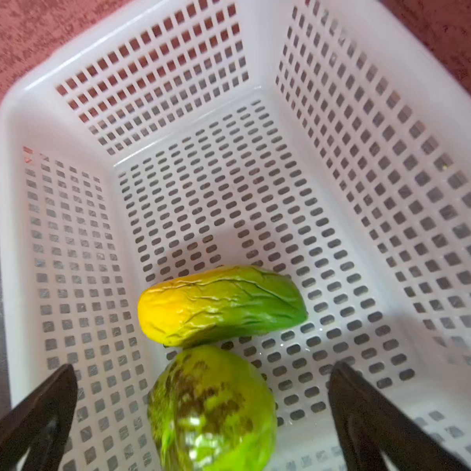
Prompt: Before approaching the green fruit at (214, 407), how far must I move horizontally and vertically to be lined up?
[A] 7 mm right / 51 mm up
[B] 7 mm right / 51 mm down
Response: B

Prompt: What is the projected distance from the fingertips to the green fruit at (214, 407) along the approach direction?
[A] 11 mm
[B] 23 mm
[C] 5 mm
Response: B

